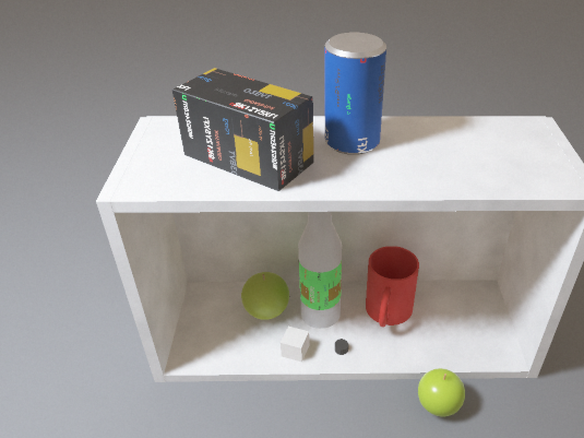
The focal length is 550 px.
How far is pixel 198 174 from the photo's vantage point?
24.26 inches

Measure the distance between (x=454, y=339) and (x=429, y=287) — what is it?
0.349 feet

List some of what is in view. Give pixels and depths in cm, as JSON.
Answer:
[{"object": "cube", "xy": [295, 344], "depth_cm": 75.6}, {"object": "mug", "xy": [391, 289], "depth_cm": 76.4}, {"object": "can", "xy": [354, 92], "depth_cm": 58.4}, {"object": "box", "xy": [246, 127], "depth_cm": 56.0}]

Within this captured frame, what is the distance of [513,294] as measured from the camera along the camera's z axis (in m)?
0.798

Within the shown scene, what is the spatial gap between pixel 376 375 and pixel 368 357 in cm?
2.8

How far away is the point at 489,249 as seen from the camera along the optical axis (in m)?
0.836

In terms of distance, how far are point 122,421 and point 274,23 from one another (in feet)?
4.886

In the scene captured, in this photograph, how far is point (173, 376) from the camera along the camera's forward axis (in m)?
0.766

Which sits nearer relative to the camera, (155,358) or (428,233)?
(155,358)

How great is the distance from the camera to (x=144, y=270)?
689mm

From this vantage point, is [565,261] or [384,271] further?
[384,271]

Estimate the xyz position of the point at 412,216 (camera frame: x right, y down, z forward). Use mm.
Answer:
(178, -3, 803)

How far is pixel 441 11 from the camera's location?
76.99 inches

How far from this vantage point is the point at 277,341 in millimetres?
801

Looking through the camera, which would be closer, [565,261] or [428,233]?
[565,261]

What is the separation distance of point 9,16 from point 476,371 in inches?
77.26

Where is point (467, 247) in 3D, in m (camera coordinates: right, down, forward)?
(0.273, 0.044, 0.835)

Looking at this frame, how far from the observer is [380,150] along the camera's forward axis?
643mm
